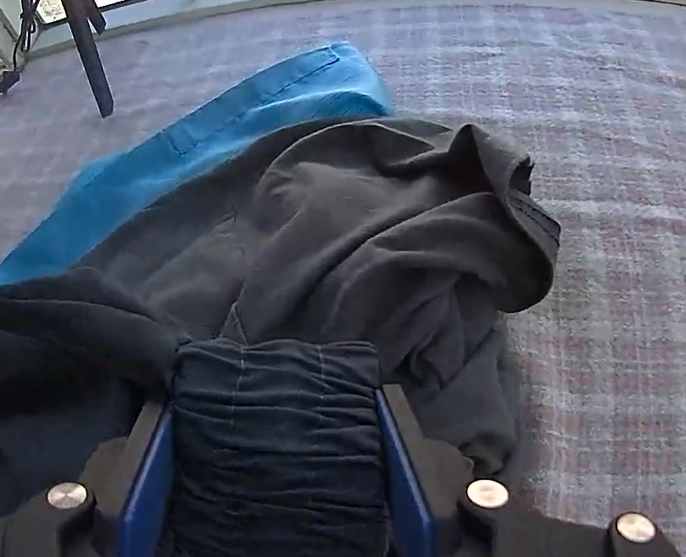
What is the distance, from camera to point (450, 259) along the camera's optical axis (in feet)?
0.62

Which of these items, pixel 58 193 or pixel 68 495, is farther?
pixel 58 193

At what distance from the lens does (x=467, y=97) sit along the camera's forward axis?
0.35m

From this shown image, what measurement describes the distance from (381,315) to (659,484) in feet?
0.53

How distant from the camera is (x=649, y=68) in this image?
0.34 m

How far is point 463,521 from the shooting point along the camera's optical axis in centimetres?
7.4

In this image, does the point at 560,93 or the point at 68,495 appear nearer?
the point at 68,495

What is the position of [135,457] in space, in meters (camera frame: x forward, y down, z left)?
(0.084, 0.032, 0.036)

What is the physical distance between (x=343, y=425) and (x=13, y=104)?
0.59 m

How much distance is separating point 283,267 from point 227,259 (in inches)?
1.44

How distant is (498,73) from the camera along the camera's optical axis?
35.9cm

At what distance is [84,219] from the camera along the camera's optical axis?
1.031ft

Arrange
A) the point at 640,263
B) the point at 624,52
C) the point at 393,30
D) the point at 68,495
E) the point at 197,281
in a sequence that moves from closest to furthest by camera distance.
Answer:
the point at 68,495, the point at 197,281, the point at 640,263, the point at 624,52, the point at 393,30

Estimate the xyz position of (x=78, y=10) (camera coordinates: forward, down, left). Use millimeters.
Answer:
(372, -237, 227)

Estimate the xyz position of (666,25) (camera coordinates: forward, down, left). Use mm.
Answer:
(365, -221, -302)

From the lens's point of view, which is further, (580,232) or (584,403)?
(580,232)

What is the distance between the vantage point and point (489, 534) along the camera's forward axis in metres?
0.07

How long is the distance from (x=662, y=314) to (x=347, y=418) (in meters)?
0.22

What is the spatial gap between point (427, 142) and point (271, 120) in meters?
0.10

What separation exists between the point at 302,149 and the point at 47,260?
191 mm

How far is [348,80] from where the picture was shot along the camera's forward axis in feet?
1.02

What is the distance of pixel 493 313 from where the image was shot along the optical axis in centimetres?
21.0

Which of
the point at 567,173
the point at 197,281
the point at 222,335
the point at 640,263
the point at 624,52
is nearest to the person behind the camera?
the point at 222,335
